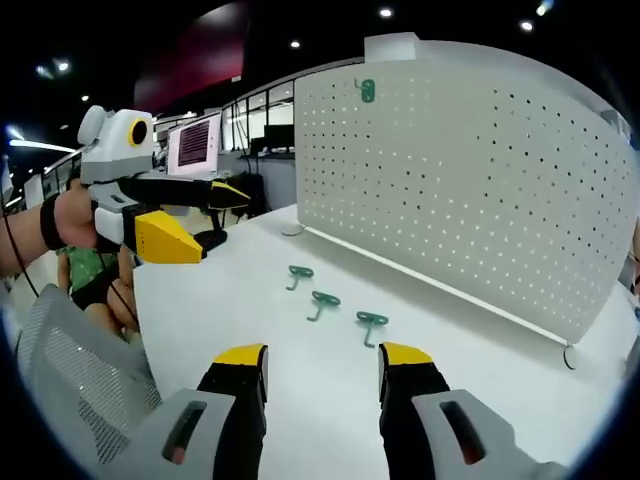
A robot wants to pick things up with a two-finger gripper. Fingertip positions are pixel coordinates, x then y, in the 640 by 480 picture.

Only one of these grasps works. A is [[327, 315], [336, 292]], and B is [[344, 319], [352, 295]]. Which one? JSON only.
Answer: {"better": "A", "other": "misses"}

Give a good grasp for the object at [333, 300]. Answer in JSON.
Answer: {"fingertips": [[320, 314], [330, 290]]}

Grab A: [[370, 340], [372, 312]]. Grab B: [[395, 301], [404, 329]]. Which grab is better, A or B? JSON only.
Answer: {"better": "A", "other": "misses"}

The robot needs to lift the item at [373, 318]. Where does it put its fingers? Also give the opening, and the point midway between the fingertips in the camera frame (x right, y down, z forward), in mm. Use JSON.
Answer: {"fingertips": [[348, 317], [394, 327]], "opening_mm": 65, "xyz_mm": [64, 101, 268]}

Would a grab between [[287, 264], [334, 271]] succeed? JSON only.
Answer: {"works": false, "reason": "misses"}

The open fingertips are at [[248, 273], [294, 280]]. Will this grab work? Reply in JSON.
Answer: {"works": false, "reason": "misses"}

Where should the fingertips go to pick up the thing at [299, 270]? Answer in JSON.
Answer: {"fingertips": [[278, 270], [326, 277]]}

